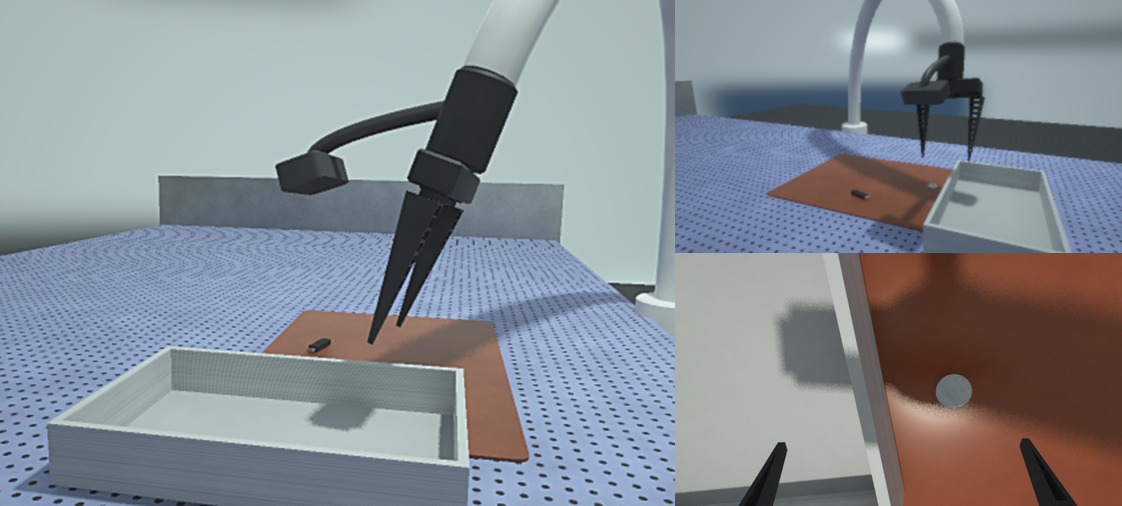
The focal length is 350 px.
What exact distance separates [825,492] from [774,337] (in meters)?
0.095

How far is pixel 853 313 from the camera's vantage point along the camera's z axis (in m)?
0.141

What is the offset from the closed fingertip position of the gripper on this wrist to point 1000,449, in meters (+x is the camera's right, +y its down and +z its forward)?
(0.054, 0.015, 0.063)

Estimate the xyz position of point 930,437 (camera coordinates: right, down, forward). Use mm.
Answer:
(18, 32, 194)

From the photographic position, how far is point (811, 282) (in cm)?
17.0

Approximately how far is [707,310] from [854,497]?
127 mm

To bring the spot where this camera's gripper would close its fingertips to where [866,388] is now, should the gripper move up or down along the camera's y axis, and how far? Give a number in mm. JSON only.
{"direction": "up", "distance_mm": 20}

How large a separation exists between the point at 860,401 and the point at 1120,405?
5.22 inches

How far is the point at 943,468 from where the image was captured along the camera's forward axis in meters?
0.200

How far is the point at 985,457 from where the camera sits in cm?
19.5

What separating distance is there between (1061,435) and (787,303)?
0.517ft

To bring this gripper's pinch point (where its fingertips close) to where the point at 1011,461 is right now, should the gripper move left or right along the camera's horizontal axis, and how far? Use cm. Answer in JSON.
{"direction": "right", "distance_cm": 6.1}

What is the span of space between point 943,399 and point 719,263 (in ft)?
0.427

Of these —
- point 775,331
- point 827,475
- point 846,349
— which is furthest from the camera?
point 827,475

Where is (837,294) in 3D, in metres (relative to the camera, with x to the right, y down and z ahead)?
(-0.023, -0.033, 0.134)

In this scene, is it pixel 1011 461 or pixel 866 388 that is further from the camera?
pixel 1011 461

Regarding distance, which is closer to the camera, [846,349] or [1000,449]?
[846,349]

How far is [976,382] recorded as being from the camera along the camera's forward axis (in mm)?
182

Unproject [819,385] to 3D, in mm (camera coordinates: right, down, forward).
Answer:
(-42, 4, 187)

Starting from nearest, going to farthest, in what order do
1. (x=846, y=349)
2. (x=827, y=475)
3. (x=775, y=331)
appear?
(x=846, y=349)
(x=775, y=331)
(x=827, y=475)

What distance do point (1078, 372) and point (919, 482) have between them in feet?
0.342

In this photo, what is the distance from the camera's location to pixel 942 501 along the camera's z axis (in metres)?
0.207

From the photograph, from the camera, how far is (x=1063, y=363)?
0.174 m

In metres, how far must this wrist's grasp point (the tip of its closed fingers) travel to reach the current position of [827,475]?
0.092

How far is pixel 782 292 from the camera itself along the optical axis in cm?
17.2

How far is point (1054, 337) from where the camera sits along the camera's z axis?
0.171m
